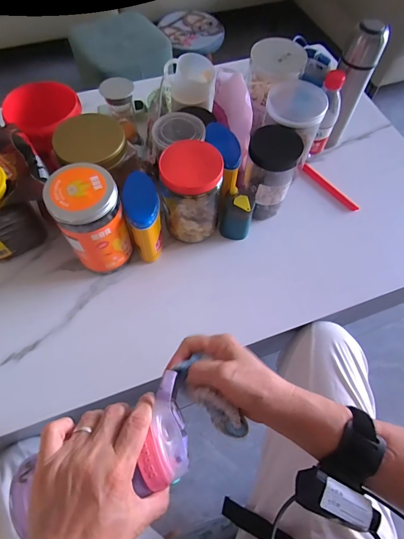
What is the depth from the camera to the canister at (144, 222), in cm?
53.8
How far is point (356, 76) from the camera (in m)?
0.601
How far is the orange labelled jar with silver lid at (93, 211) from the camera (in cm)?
51.0
